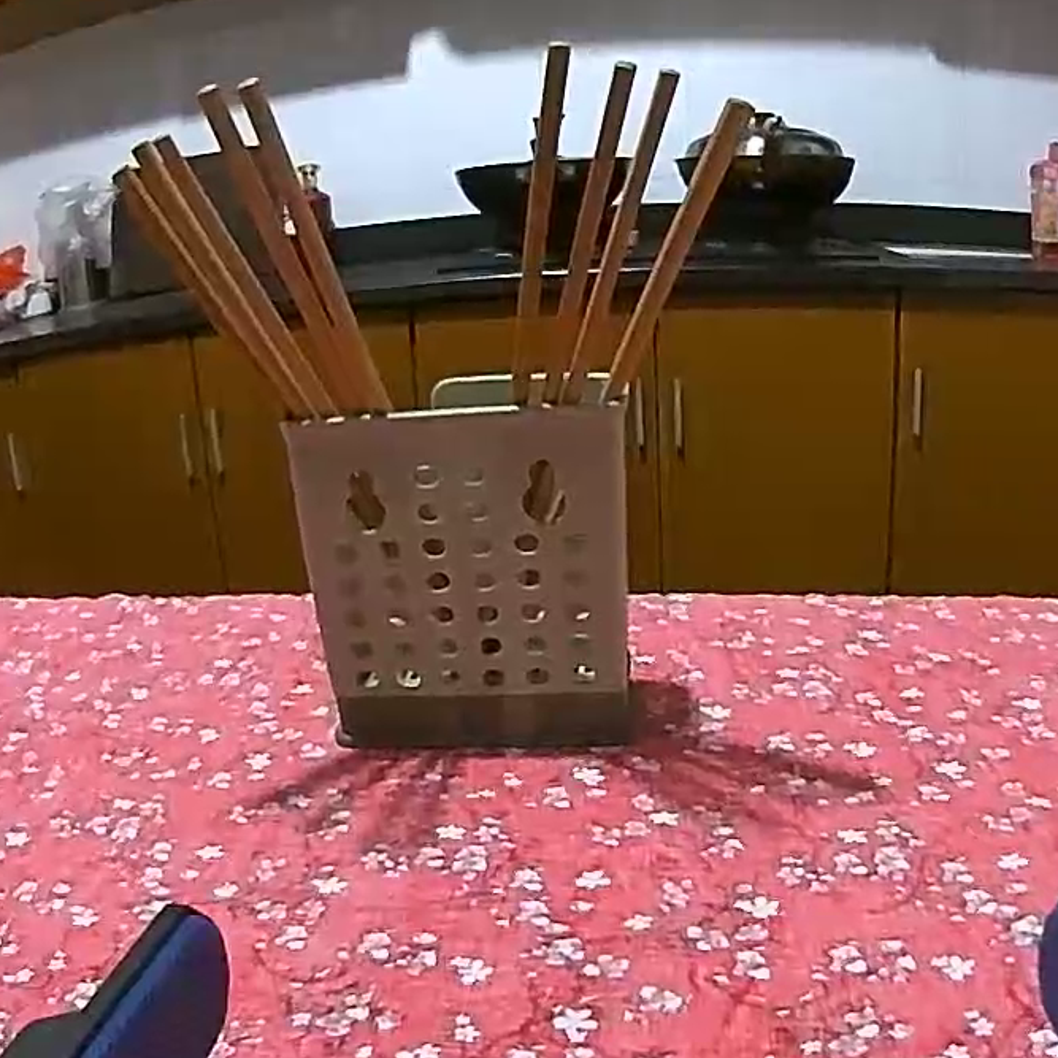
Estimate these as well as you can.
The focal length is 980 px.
The physical width of the pale perforated utensil holder comes out to thirteen centimetres.
The distance from the camera to the wooden chopstick at (686, 221) is thirty-one centimetres.
